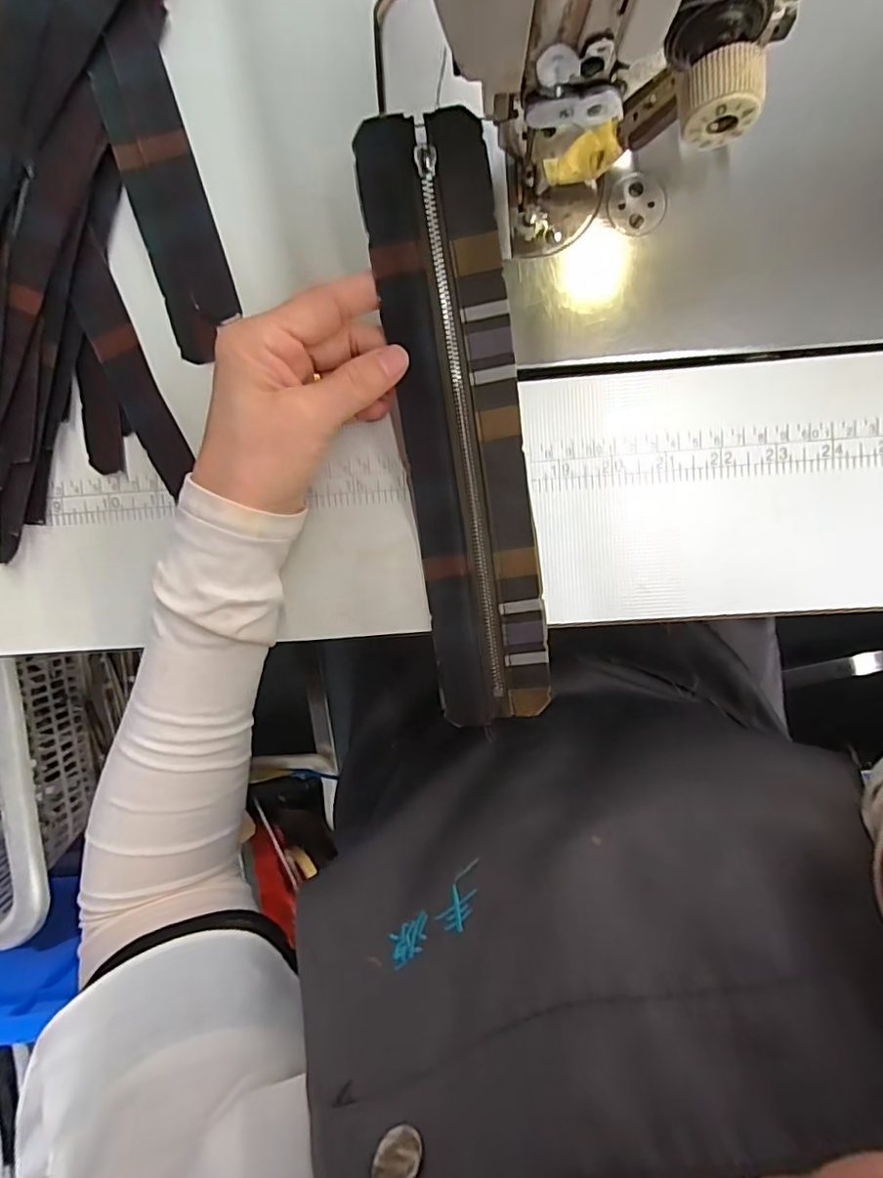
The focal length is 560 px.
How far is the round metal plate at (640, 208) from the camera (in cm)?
26.1
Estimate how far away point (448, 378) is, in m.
0.241
